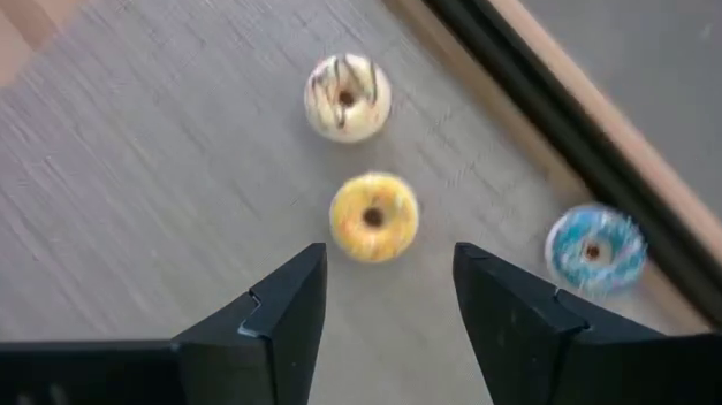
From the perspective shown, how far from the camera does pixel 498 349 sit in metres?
0.08

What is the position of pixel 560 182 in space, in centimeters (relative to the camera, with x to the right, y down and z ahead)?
(11.6, -1.2, 21.6)

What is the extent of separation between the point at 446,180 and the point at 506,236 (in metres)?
0.05

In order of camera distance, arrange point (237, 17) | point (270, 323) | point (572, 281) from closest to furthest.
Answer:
point (270, 323) < point (572, 281) < point (237, 17)

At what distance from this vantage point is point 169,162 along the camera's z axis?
23.3cm

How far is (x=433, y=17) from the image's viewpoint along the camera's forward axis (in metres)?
0.22

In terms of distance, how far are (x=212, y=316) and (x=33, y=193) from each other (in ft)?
0.84

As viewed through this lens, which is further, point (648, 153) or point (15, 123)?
point (15, 123)

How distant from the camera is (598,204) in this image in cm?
21.2

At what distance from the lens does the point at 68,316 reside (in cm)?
23.8

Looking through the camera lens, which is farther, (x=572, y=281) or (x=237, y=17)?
(x=237, y=17)

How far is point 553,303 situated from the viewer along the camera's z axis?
6.9 centimetres

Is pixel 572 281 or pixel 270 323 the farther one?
pixel 572 281

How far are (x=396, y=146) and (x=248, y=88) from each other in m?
0.10

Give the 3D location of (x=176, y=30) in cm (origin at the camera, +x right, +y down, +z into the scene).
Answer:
(-11.5, -10.8, 23.3)

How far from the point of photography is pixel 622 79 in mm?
211

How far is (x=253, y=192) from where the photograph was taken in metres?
0.23

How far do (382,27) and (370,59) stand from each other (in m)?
0.02

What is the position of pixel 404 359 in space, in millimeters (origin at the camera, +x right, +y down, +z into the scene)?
(26, 94, 224)

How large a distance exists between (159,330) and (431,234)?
17.9cm

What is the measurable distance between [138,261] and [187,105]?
0.337 ft

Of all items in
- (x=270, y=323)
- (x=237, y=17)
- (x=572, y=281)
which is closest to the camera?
(x=270, y=323)

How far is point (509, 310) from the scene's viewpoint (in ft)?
0.25
